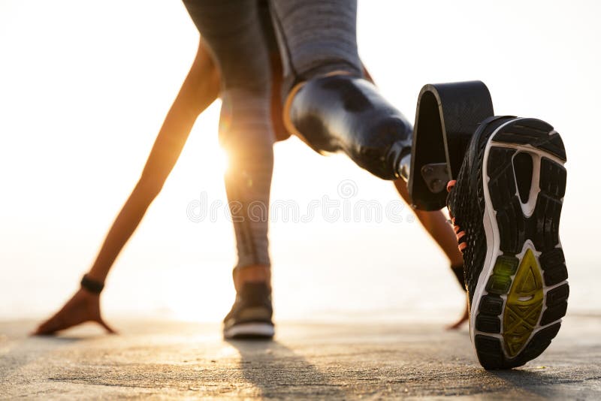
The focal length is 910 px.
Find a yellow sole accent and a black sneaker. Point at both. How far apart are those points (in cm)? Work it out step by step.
Yellow sole accent: at (523, 305), depth ≈ 95.1 cm
Black sneaker: at (511, 238), depth ≈ 95.3 cm
Difference across the image ≈ 7.1 cm
Depth difference = 95.3 − 95.1 = 0.2 cm
Distance = √(difference across the image² + depth difference²) = √(7.1² + 0.2²) = 7.1 cm
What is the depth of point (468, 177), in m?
0.995
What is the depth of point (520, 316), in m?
0.956
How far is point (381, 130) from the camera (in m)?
1.164
